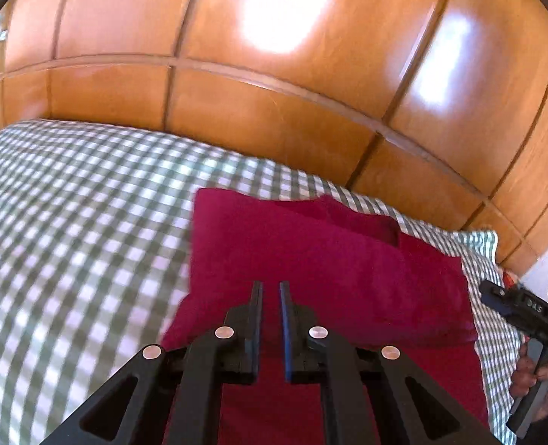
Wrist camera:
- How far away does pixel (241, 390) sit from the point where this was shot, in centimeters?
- 12.6 centimeters
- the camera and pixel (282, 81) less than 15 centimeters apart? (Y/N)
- N
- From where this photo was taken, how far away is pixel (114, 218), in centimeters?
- 19.6 centimeters
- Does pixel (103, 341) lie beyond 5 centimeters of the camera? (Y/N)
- Y
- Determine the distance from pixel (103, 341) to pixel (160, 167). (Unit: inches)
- 8.6 inches
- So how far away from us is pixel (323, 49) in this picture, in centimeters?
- 29.5 centimeters
